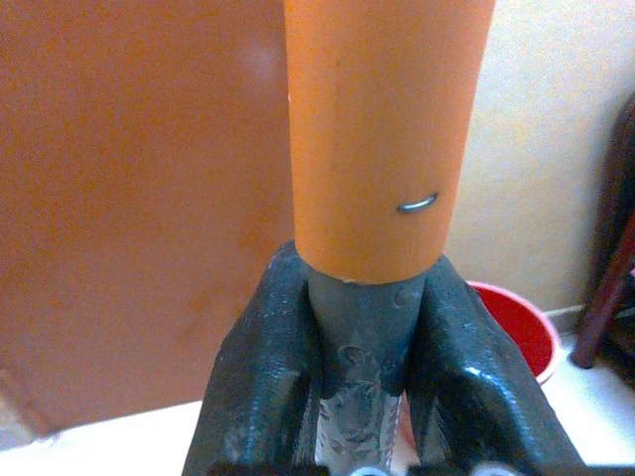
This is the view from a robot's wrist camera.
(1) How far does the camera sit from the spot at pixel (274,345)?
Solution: 0.063 meters
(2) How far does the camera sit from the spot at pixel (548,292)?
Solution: 0.971 meters
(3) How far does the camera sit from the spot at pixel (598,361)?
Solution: 0.950 meters
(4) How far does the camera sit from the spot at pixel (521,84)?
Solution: 0.666 meters
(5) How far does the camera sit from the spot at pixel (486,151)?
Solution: 0.727 meters
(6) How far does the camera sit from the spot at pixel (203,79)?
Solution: 0.574 meters
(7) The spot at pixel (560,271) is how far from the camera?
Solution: 0.938 meters
